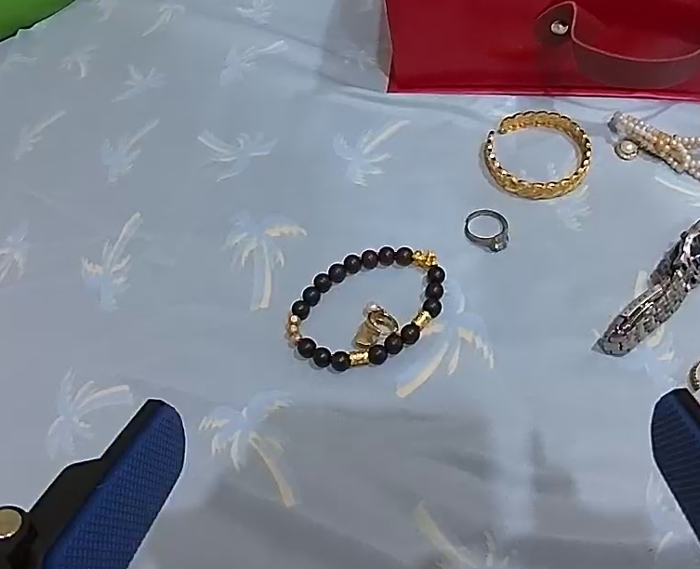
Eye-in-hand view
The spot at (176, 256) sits 11.4 inches from the camera.
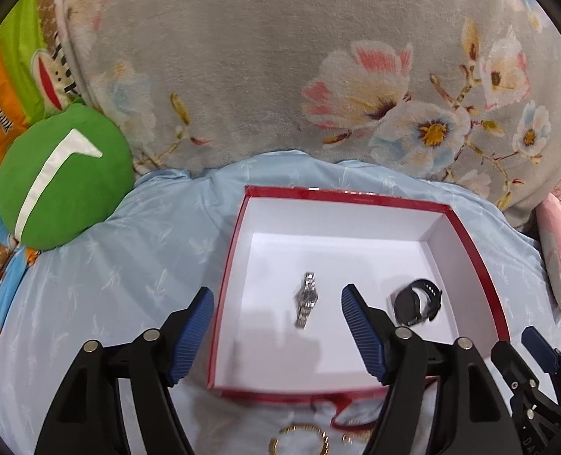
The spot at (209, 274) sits 12.0 inches from the camera.
